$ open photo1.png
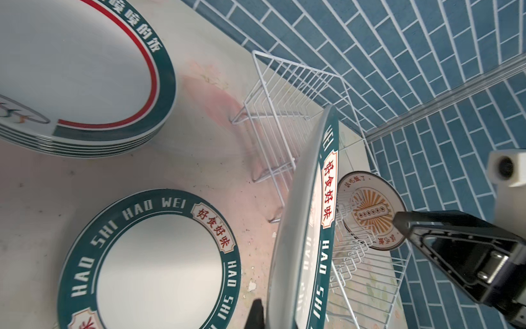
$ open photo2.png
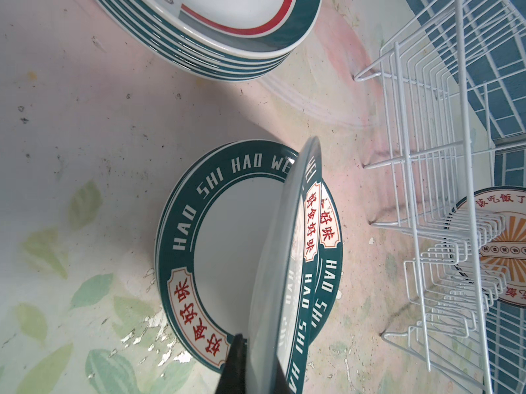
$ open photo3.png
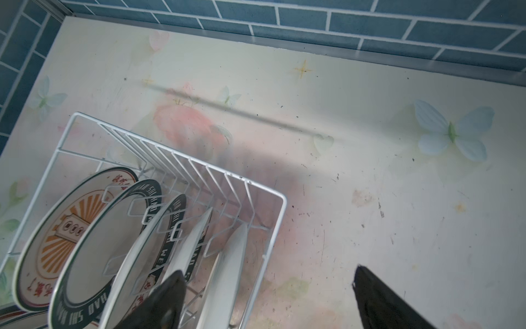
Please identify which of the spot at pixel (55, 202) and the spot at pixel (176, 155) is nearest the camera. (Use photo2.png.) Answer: the spot at pixel (55, 202)
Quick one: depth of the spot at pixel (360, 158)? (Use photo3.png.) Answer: approx. 0.299 meters
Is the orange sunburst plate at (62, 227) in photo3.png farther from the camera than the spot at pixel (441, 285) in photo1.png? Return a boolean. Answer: false
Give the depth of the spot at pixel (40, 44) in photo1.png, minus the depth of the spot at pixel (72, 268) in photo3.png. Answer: 0.045 meters
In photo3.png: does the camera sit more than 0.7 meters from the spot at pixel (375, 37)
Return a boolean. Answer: false
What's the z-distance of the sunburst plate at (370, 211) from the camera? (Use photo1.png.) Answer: approx. 0.487 meters
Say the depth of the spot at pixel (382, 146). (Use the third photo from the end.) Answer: approx. 0.866 meters
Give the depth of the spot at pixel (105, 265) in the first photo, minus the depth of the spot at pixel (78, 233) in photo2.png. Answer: 0.070 meters
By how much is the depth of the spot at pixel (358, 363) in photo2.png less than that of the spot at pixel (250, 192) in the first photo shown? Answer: 0.099 meters
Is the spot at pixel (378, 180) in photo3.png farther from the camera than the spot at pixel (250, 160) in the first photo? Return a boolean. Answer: false
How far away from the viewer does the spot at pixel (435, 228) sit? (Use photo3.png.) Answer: approx. 0.265 meters
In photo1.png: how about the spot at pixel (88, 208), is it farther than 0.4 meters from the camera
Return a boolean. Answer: false
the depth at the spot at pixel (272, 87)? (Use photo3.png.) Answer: approx. 0.348 meters
